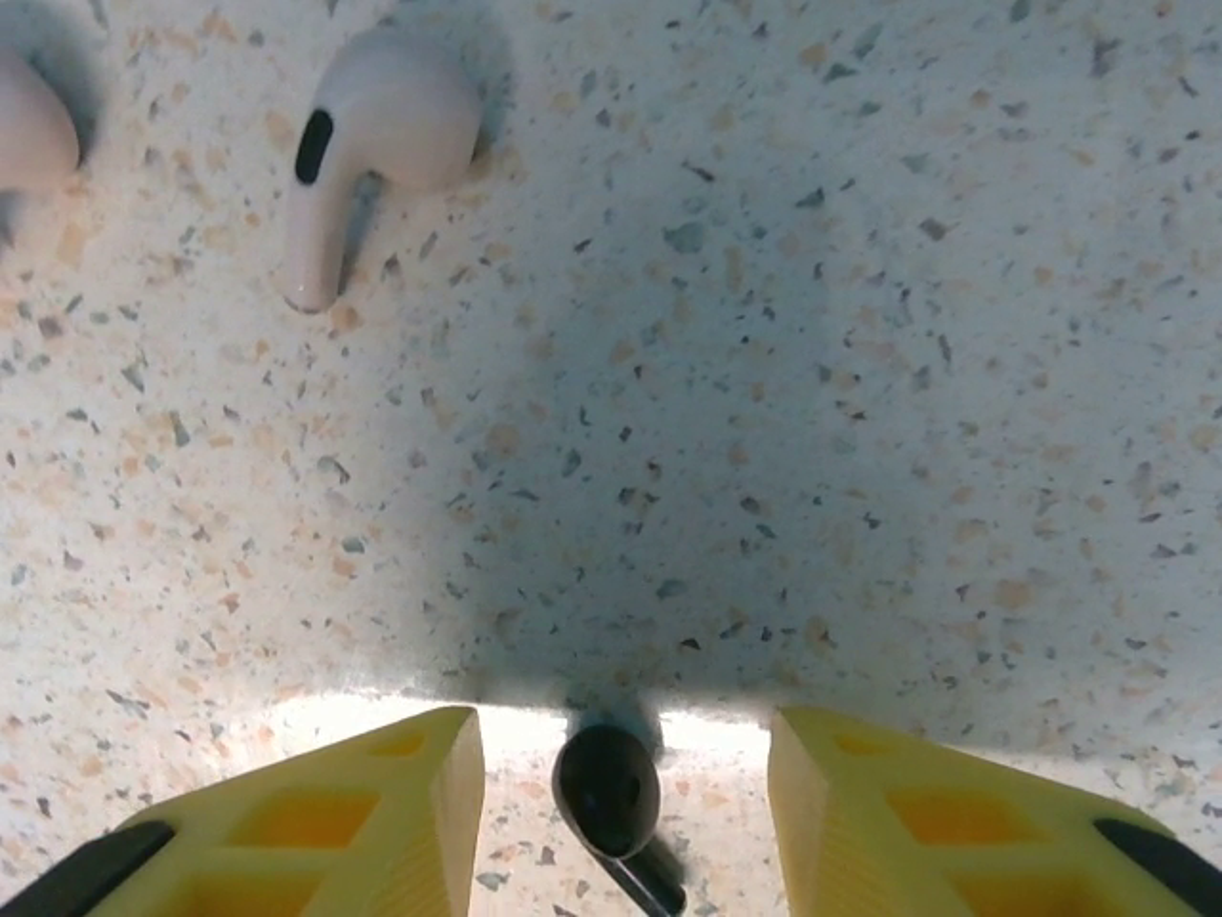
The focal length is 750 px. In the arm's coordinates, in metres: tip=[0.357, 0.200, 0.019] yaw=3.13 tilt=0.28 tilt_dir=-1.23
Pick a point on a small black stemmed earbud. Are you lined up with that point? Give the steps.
Small black stemmed earbud: pixel (608, 784)
Spot straight below the gripper: (625, 737)
Offset right in the image ~ -0.002 m
Offset up in the image ~ -0.005 m
Image right, in the arm's axes = (cos(yaw), sin(yaw)) = (cos(3.13), sin(3.13)) = (-1.000, 0.012)
Image up, in the arm's axes = (-sin(yaw), cos(yaw)) = (-0.012, -1.000)
Move = offset right * image right + offset up * image up = -0.002 * (-1.000, 0.012) + (-0.005) * (-0.012, -1.000) = (0.002, 0.005) m
New position = tip + move = (0.357, 0.200) + (0.002, 0.005) = (0.359, 0.205) m
Distance to move = sqrt(0.002**2 + 0.005**2) = 0.005 m
Lined up (within 0.02 m)? 0.005 < 0.02, so yes
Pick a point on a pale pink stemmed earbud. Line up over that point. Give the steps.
Pale pink stemmed earbud: pixel (363, 134)
Spot straight below the gripper: (625, 737)
Offset right in the image ~ -0.026 m
Offset up in the image ~ 0.071 m
Image right, in the arm's axes = (cos(yaw), sin(yaw)) = (cos(3.13), sin(3.13)) = (-1.000, 0.012)
Image up, in the arm's axes = (-sin(yaw), cos(yaw)) = (-0.012, -1.000)
Move = offset right * image right + offset up * image up = -0.026 * (-1.000, 0.012) + 0.071 * (-0.012, -1.000) = (0.025, -0.071) m
New position = tip + move = (0.357, 0.200) + (0.025, -0.071) = (0.382, 0.129) m
Distance to move = sqrt(0.025**2 + (-0.071)**2) = 0.075 m
Already lined up (within 0.02 m)? 0.075 >= 0.02, so no
